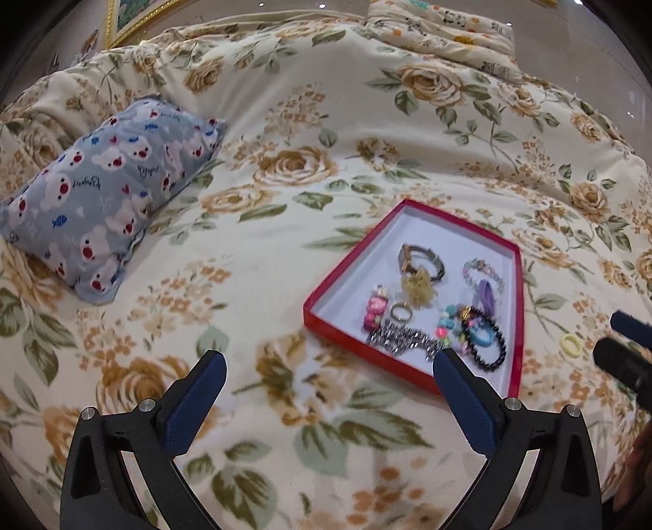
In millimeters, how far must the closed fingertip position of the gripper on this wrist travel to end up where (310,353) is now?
101

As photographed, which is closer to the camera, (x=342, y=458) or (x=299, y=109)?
(x=342, y=458)

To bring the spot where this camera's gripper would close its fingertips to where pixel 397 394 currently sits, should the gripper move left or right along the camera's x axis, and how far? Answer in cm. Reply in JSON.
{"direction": "right", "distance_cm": 5.8}

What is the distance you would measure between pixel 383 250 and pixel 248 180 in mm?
365

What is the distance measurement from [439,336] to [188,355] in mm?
266

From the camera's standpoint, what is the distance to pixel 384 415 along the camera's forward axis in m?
0.181

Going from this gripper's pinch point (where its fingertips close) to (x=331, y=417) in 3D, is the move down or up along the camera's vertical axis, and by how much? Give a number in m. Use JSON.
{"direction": "down", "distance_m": 0.078}

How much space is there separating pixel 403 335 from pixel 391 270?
0.095 m

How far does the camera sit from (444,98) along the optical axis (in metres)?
0.438

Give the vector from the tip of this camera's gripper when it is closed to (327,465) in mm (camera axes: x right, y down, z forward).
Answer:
(-2, 99, 14)

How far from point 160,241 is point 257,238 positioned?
0.207 m

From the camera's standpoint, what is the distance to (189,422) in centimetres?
7.0

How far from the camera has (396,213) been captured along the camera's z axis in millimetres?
375

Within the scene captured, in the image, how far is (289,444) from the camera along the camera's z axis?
163 millimetres

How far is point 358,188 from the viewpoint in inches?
19.21

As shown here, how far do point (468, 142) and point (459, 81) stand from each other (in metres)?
0.169

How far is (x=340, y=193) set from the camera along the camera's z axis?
47.3cm

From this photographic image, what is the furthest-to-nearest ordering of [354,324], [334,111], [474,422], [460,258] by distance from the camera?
[334,111] > [460,258] > [354,324] > [474,422]

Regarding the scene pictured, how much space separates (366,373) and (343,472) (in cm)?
9.1

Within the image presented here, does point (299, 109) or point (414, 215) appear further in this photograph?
point (299, 109)

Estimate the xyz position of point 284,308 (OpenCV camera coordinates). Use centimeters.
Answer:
(-4.9, 3.1, 26.6)

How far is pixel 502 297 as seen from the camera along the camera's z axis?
27.2cm

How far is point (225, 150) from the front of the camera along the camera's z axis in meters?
0.542

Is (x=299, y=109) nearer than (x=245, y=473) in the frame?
No

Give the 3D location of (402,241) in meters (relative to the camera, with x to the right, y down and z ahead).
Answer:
(0.104, -0.054, 0.350)

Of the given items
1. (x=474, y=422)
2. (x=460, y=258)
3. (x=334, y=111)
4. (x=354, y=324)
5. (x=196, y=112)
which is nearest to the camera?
(x=474, y=422)

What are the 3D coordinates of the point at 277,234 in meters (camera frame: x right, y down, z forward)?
(-0.083, -0.070, 0.383)
